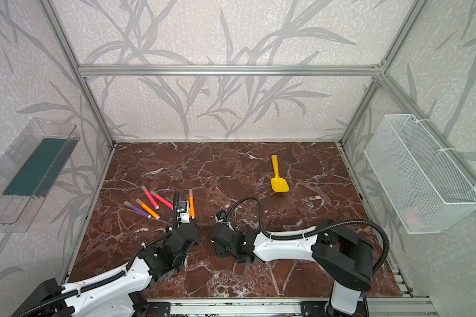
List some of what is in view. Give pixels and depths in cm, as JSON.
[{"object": "orange highlighter lone", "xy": [156, 216], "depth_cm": 96.4}, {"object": "purple highlighter", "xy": [127, 204], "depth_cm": 100.1}, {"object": "aluminium front rail", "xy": [184, 312], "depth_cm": 76.8}, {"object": "white wire basket", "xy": [423, 200], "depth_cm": 78.1}, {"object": "yellow plastic scoop", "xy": [279, 184], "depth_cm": 106.0}]
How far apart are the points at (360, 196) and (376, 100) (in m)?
0.416
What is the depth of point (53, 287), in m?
0.444
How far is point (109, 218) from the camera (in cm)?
97.0
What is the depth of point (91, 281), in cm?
48.5
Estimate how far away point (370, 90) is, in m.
1.034
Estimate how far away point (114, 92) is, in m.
1.057
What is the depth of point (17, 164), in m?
0.699
